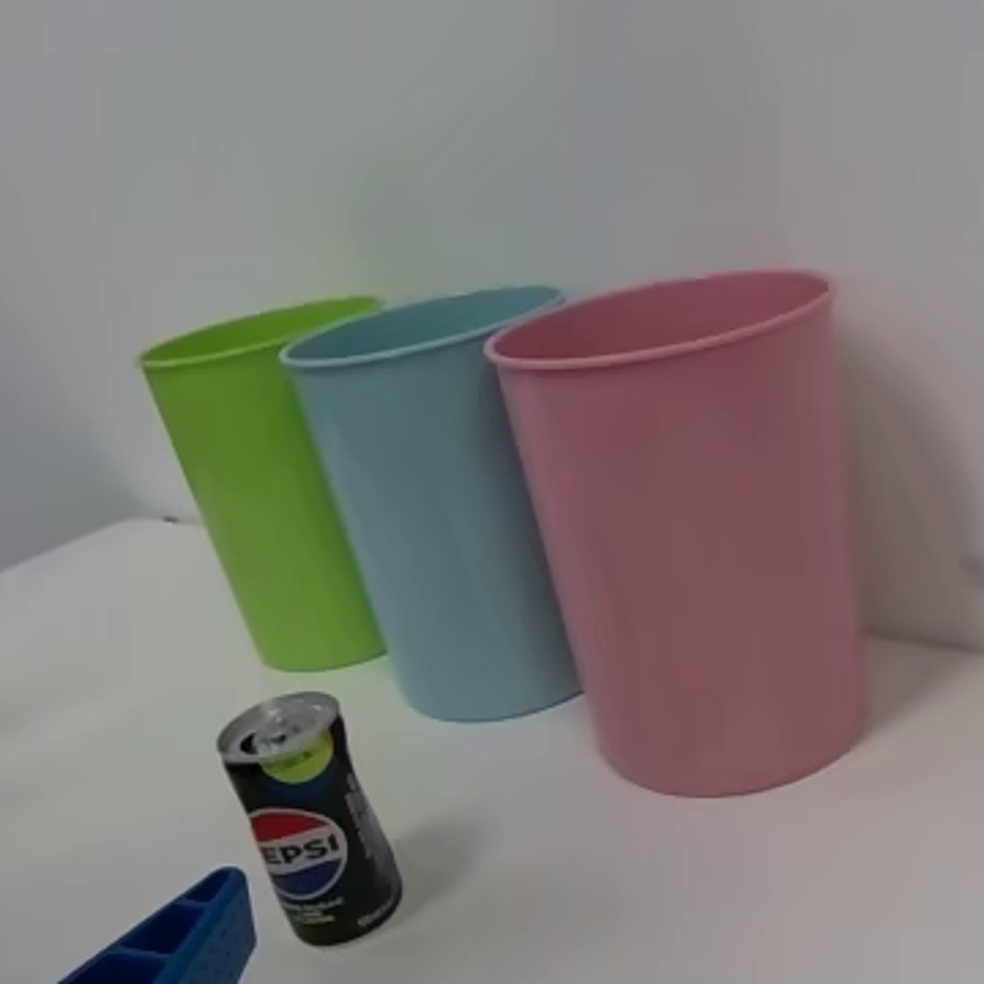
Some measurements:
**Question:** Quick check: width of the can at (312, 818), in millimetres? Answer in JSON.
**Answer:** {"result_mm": 49}

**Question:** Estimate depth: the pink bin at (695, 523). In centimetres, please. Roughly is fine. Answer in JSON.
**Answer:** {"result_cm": 46}

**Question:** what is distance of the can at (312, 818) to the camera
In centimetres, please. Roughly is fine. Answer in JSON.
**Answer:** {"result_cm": 45}

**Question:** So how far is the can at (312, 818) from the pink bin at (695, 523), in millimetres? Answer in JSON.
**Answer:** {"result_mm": 203}

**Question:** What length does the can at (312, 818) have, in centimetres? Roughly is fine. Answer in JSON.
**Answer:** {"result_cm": 11}

